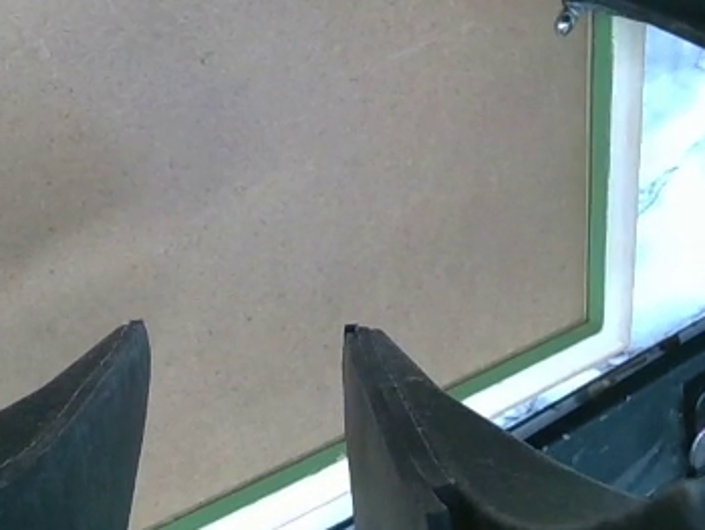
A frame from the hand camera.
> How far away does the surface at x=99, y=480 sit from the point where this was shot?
11.0 cm.
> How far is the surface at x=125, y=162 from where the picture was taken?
20.3 cm.
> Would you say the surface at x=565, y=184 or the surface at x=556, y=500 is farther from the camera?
The surface at x=565, y=184.
